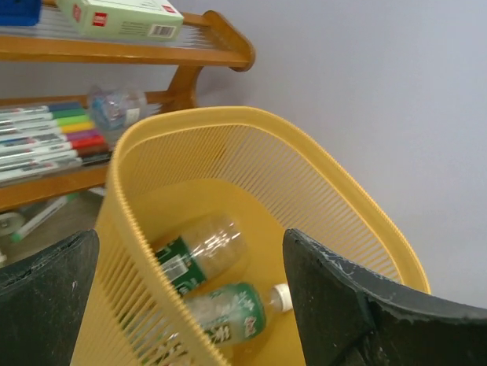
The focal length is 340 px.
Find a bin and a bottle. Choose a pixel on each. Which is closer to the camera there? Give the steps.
Bin: pixel (205, 160), depth ≈ 36.5 cm
Bottle: pixel (207, 247), depth ≈ 40.9 cm
Comparison: 36.5 < 40.9
Closer to the camera: bin
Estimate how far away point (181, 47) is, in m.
0.39
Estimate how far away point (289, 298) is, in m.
0.40
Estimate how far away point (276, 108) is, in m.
0.52
